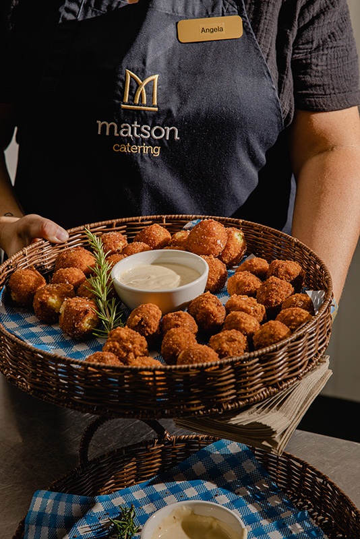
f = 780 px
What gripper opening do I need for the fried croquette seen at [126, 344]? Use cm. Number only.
3.7
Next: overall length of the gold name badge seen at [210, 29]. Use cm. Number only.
7.7
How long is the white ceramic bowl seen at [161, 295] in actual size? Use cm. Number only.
9.0
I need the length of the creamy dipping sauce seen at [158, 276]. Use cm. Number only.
8.1
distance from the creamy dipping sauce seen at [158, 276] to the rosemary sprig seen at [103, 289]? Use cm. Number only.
5.6
